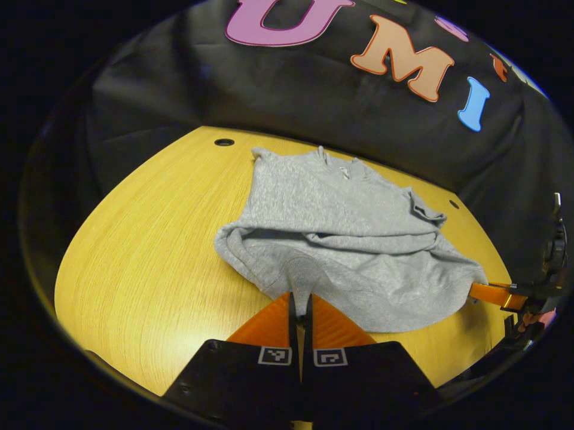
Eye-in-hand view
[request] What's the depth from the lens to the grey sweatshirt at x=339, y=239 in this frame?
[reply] around 23 cm
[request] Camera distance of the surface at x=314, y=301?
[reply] around 13 cm
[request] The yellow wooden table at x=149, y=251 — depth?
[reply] around 18 cm
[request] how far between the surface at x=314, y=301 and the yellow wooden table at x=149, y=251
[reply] around 19 cm
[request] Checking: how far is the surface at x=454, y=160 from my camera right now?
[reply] around 47 cm
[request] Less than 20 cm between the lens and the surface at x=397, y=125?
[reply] nope
